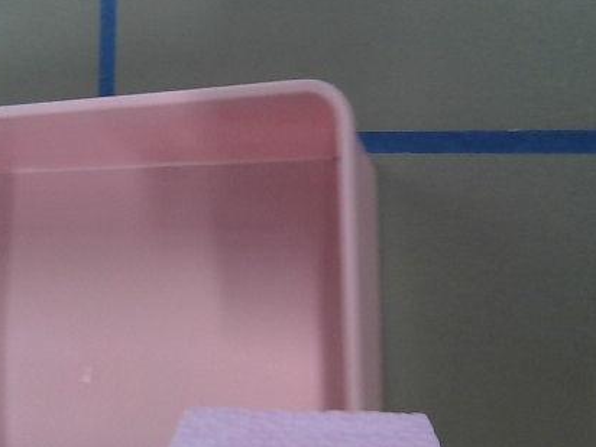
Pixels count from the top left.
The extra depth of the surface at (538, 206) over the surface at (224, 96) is seven centimetres.
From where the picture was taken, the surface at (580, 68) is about thirty centimetres away.
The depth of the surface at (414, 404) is thirty-one centimetres.
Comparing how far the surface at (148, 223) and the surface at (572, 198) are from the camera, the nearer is the surface at (572, 198).
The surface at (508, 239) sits thirty centimetres from the camera.
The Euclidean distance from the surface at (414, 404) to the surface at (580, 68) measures sixteen centimetres.
